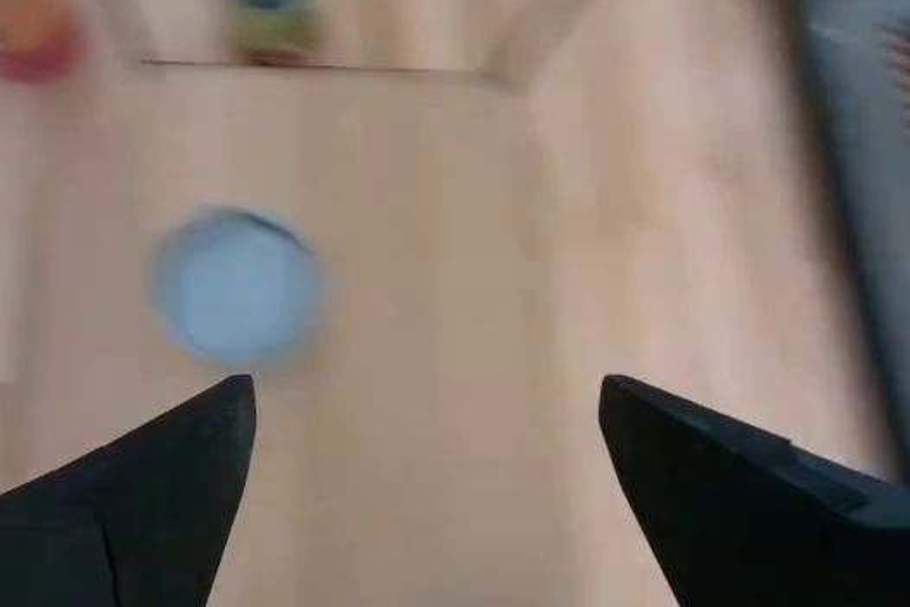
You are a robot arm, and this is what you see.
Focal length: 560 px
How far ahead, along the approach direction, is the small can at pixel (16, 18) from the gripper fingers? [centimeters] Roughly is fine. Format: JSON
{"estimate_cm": 22}
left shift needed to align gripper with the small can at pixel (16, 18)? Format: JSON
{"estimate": true}
